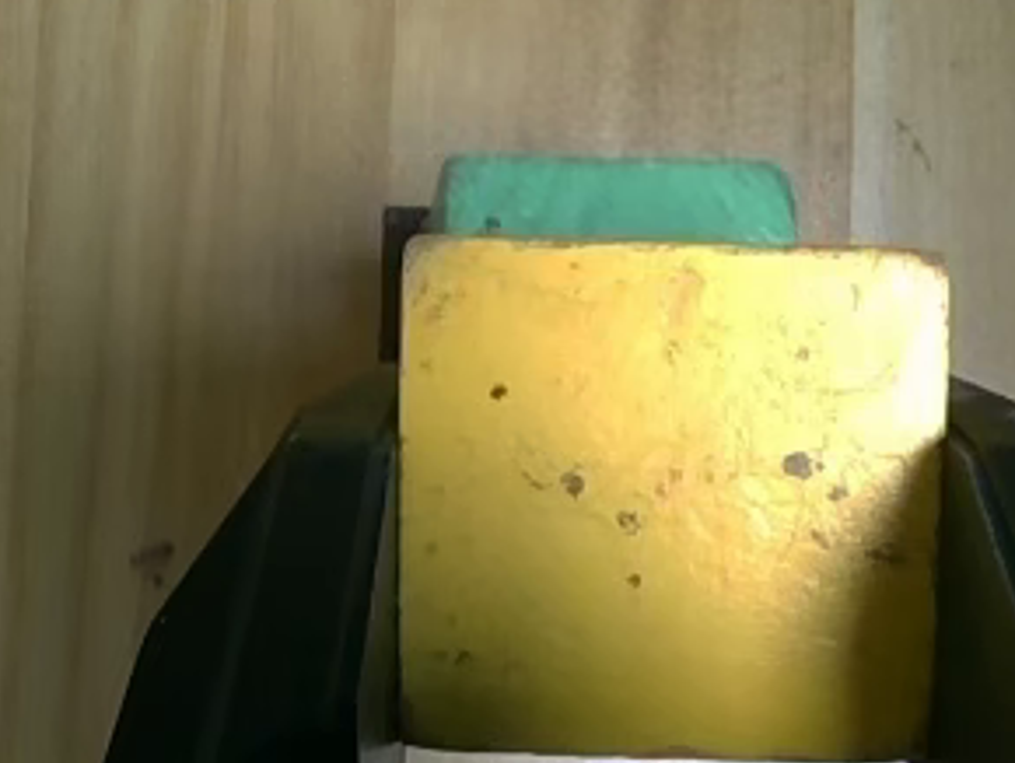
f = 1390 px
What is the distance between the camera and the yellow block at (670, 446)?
0.102 m.
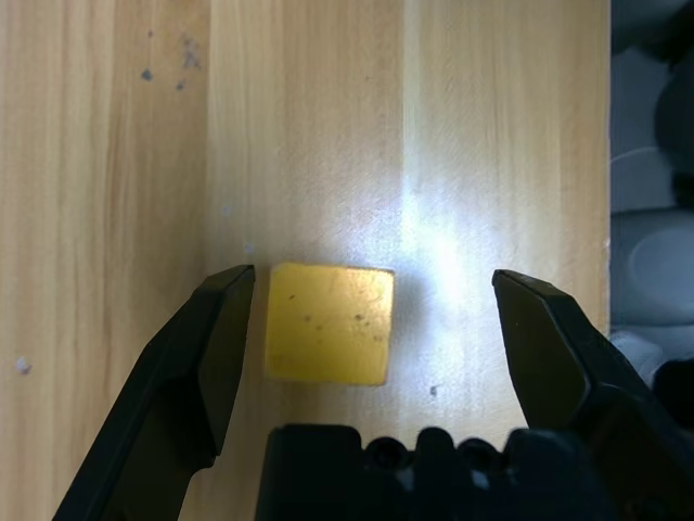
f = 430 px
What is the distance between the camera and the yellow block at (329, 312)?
0.121 m.
